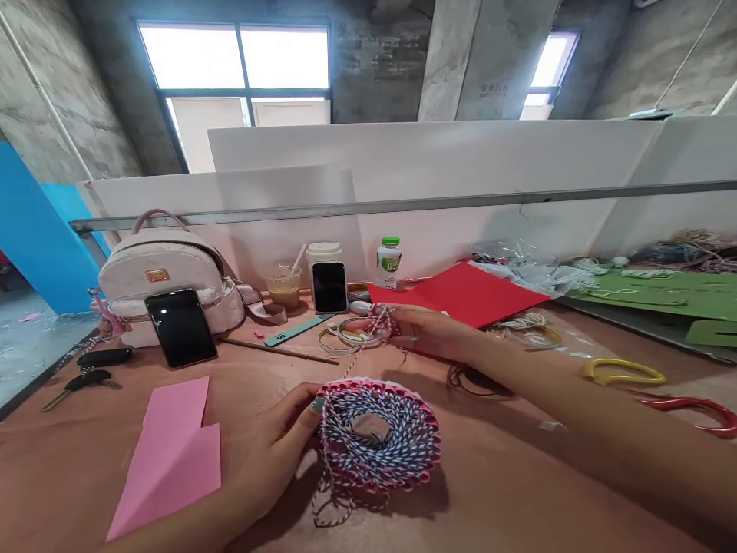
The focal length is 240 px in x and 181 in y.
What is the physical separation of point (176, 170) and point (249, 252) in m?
3.698

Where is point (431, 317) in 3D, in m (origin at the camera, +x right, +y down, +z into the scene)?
(0.069, 0.065, 0.314)

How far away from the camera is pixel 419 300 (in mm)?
646

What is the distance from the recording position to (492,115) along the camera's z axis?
188.5 cm

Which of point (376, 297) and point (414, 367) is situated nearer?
point (414, 367)

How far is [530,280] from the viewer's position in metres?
0.691

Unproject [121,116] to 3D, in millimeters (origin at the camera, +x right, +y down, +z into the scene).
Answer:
(-2481, -2190, 1925)

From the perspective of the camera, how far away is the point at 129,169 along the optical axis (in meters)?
2.151

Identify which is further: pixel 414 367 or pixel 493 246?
pixel 493 246

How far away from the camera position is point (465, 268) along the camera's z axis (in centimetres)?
72.3

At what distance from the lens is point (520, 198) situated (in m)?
0.746

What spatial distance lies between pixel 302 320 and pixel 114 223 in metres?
0.489

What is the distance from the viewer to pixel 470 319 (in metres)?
0.577

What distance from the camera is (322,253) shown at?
1.778ft

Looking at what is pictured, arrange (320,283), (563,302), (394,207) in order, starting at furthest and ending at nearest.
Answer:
(320,283) → (563,302) → (394,207)

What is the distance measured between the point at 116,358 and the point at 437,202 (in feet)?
2.655

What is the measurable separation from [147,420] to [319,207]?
0.567 metres

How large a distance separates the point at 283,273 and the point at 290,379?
28.5 cm

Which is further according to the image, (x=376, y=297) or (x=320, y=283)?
(x=320, y=283)

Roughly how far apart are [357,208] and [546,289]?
48.9 cm

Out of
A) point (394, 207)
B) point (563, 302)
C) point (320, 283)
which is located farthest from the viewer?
point (320, 283)

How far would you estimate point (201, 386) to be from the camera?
31.3cm

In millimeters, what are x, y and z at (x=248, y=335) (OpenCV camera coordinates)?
(-239, 158, 443)
